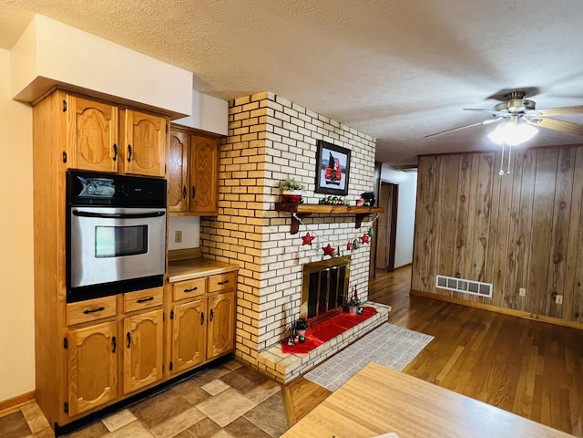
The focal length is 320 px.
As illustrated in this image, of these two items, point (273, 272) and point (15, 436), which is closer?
point (15, 436)

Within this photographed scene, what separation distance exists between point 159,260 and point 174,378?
1033 millimetres

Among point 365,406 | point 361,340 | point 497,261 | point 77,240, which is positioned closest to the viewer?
point 365,406

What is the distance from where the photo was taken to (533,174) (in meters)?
4.57

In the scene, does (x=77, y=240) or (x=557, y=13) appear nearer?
(x=557, y=13)

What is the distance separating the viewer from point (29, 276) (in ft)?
7.59

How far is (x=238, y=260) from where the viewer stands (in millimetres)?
3078

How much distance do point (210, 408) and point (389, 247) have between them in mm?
5834

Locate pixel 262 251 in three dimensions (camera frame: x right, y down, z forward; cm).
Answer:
(-26, 29, 288)

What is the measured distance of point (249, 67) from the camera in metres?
2.29

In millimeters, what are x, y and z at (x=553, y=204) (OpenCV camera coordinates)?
(3641, -196, 4422)

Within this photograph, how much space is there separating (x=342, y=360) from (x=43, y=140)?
307 cm

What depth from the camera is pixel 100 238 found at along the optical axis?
2.08m

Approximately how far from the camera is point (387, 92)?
8.68 feet

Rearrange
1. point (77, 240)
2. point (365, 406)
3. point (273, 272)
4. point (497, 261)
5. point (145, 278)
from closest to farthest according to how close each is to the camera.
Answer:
point (365, 406), point (77, 240), point (145, 278), point (273, 272), point (497, 261)

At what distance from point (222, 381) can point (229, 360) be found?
362 mm

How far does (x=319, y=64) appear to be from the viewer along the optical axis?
2184 millimetres

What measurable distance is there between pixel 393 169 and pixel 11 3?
6.49 meters

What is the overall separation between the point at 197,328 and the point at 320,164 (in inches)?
80.4

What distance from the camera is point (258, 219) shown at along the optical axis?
2.88 meters

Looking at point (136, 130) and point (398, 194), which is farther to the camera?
point (398, 194)

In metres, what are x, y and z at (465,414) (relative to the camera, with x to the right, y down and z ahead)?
(0.76, 0.86, 1.40)

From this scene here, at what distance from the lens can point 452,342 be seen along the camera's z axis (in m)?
3.70
